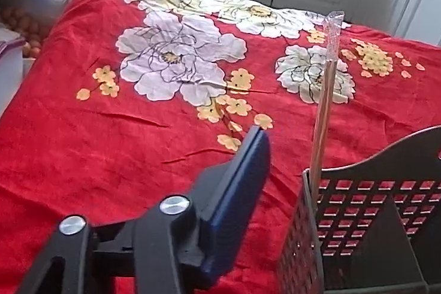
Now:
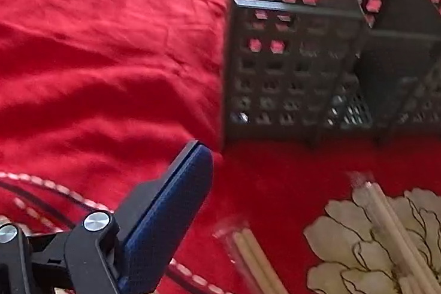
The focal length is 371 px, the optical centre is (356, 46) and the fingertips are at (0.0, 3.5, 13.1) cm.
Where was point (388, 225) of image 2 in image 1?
out of view
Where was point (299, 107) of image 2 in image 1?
out of view
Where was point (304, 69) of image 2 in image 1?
out of view
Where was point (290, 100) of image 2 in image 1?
out of view
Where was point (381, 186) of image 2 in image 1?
out of view
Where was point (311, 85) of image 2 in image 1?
out of view
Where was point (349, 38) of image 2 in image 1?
[409, 293]
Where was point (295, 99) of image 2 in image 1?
out of view
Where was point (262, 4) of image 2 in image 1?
[342, 291]
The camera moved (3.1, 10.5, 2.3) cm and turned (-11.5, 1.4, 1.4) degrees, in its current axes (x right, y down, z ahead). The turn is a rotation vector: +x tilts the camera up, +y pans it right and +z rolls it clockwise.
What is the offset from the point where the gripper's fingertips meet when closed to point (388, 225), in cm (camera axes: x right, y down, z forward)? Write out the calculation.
Same point in image 1: out of view, so can't triangulate
Depth by eye ~ 19.3 cm
Right of the camera ~ 1.8 cm
Down from the camera ~ 10.2 cm
Offset = (right, down, depth) - fingertips = (1.8, 10.2, 19.3) - (0.0, 3.5, 13.1) = (1.8, 6.7, 6.2) cm
Between the fingers? no
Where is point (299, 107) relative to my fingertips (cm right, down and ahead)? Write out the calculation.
Same point in image 1: out of view, so can't triangulate
Depth by eye ~ 20.6 cm
Right of the camera = (x - centre x) * depth / focal length = (299 - 356) * 20.6 / 371 = -3.2 cm
Down from the camera = (y - centre y) * depth / focal length = (107 - 46) * 20.6 / 371 = 3.4 cm
Offset = (right, down, depth) - fingertips = (-3.2, 3.4, 20.6) - (0.0, 3.5, 13.1) = (-3.2, -0.1, 7.5) cm
Between the fingers? no
